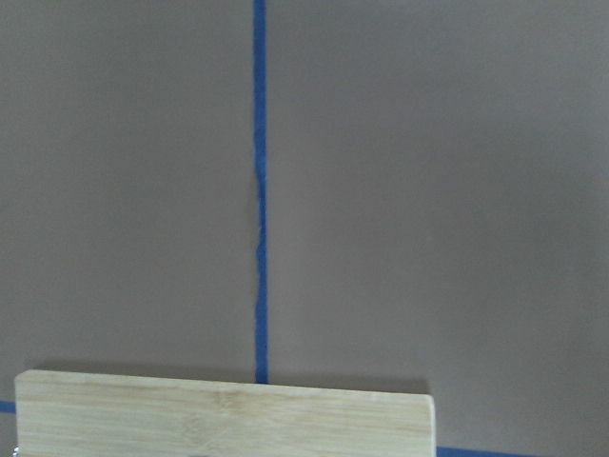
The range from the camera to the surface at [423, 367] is 314 mm.
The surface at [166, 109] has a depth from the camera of 341 mm.
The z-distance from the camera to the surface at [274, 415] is 330 mm.
